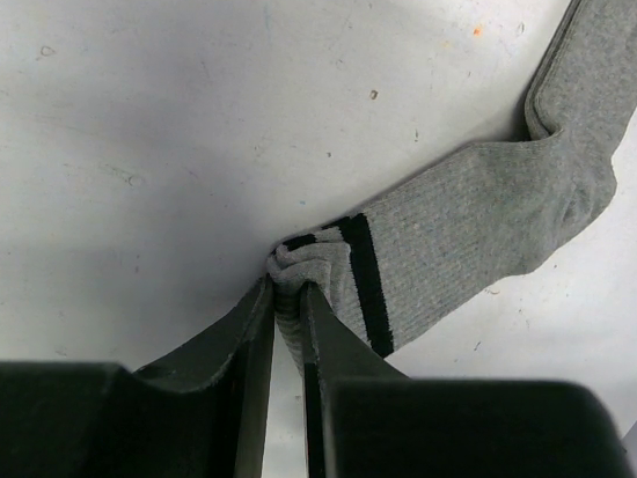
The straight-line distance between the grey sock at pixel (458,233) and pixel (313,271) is 6.5 cm.
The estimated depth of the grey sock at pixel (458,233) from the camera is 18.0 cm.
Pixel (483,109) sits 16.6 cm from the camera.
